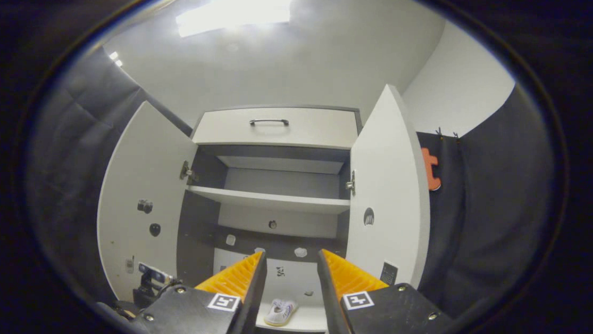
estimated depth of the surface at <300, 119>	0.478 m.
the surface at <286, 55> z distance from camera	1.218 m.
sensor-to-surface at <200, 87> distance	1.364 m.
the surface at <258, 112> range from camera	0.502 m.
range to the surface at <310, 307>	0.432 m.
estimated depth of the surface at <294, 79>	1.507 m.
